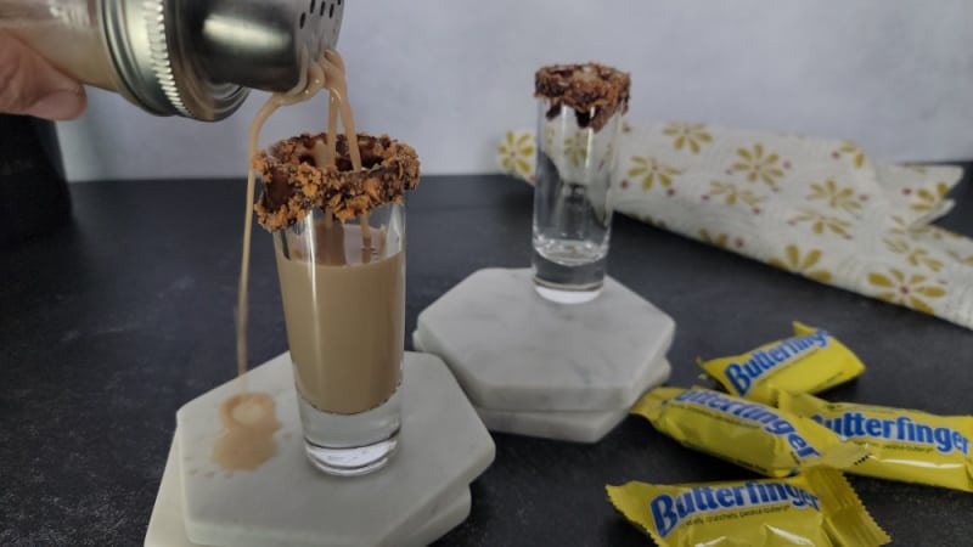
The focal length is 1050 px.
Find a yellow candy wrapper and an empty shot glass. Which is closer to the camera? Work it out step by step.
Yellow candy wrapper: pixel (746, 432), depth ≈ 36.2 cm
Empty shot glass: pixel (575, 178), depth ≈ 44.6 cm
Depths: 36.2 < 44.6
Closer to the camera: yellow candy wrapper
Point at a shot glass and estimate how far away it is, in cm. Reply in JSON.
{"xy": [347, 334], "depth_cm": 32.4}
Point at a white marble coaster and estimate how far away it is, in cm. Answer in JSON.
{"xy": [544, 344], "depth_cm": 41.4}
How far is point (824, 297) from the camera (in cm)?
49.8
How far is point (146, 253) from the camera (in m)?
0.516
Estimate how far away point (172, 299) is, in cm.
47.1
